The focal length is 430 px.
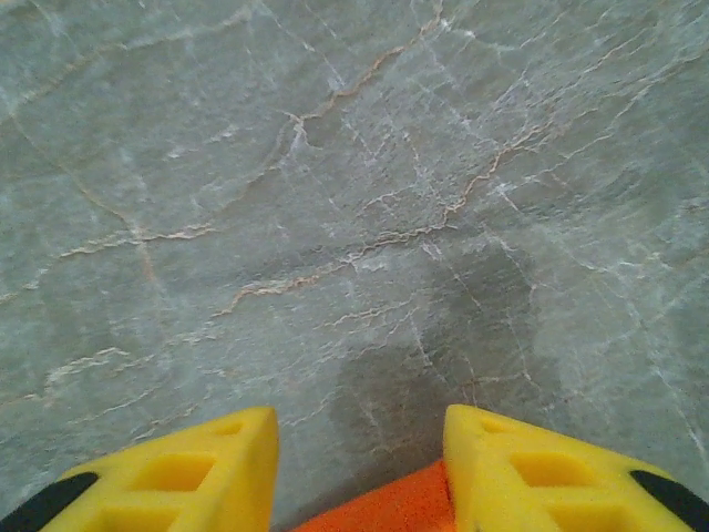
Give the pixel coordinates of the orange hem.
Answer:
[389,504]

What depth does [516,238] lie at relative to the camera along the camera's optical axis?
11.9 cm

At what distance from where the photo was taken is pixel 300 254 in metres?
0.135

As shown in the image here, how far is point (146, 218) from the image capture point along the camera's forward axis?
0.494 feet

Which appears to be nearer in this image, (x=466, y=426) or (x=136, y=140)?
(x=466, y=426)

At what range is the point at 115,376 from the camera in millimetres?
151

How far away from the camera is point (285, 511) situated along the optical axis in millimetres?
132

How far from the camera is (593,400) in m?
0.112

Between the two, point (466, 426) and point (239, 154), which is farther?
point (239, 154)

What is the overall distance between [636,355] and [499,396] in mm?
36

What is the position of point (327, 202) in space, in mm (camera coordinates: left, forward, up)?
(10, 134, 18)

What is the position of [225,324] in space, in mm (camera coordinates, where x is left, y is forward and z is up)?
(43, 140, -20)

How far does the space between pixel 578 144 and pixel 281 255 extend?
9.1cm

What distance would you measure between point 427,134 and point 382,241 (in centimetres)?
3.4

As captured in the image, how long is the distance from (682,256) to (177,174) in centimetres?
15.2

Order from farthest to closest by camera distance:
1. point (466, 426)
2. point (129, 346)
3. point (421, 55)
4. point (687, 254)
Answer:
1. point (129, 346)
2. point (421, 55)
3. point (687, 254)
4. point (466, 426)

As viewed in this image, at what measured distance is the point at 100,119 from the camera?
0.159m

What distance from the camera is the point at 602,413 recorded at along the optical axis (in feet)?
0.364
